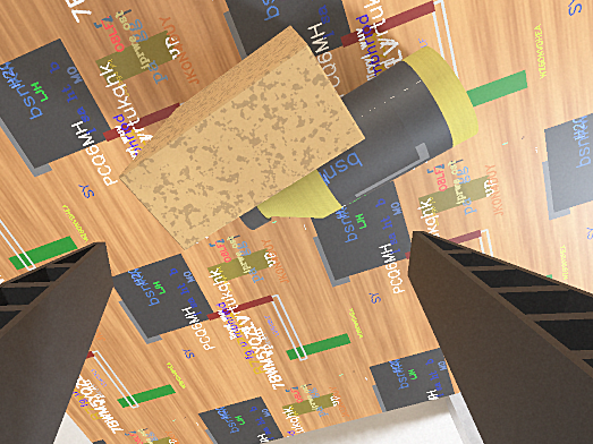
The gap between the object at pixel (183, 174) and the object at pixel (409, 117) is 5 millimeters.
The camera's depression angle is 61°.
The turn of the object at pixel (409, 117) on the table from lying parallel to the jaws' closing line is 32°.
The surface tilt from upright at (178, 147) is 90°.
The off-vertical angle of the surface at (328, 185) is 88°.
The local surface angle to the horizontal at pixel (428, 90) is 33°.
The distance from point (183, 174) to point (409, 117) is 128 millimeters.
